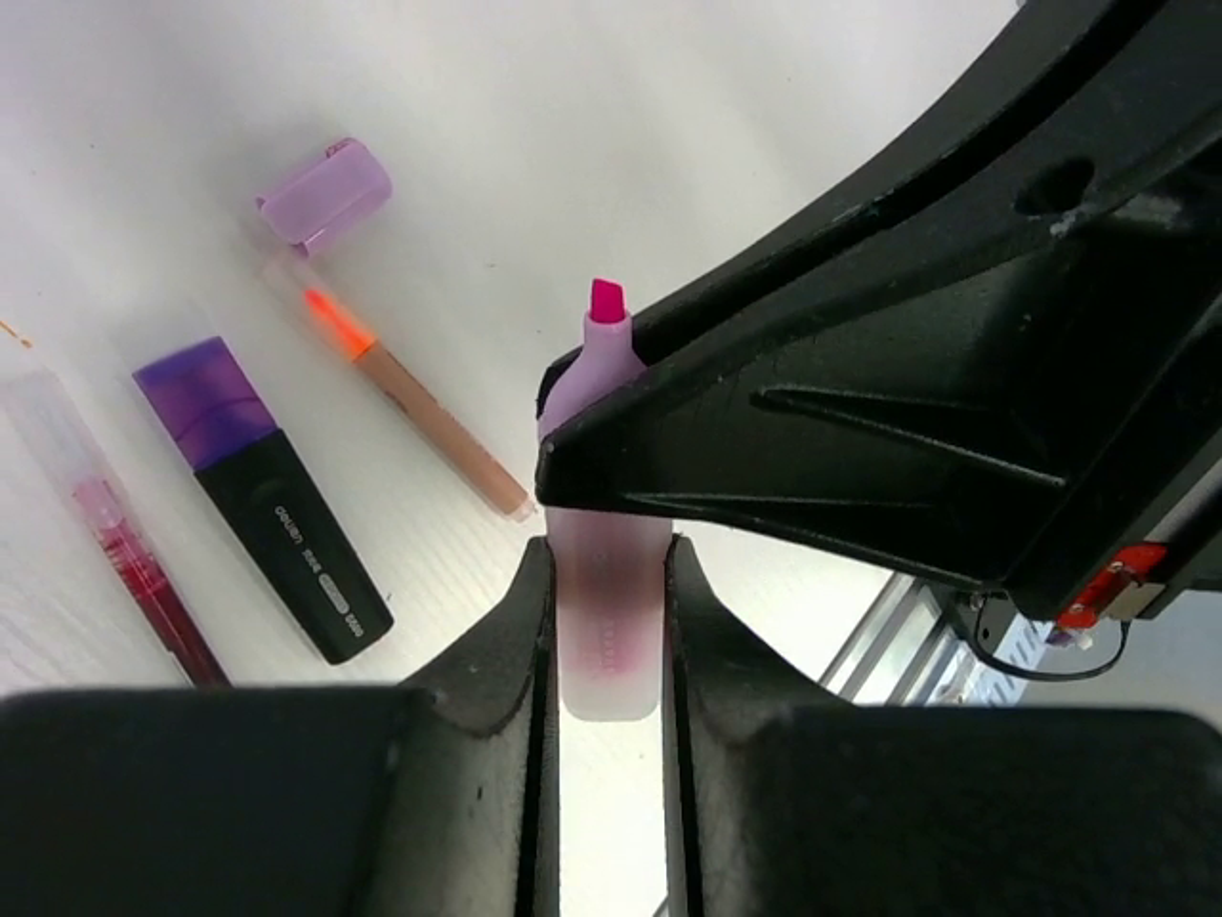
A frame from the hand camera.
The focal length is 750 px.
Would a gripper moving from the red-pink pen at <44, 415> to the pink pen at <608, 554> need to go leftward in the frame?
no

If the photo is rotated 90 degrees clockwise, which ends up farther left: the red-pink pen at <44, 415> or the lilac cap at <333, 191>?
the red-pink pen

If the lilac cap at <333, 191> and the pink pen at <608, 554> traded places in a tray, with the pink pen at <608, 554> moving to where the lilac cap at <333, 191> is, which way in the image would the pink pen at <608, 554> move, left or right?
left

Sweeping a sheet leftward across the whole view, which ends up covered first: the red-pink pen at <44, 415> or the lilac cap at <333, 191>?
the lilac cap

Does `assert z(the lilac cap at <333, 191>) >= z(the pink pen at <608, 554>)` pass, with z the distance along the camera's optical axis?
yes

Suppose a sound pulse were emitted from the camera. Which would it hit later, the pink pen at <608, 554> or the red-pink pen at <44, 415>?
the red-pink pen

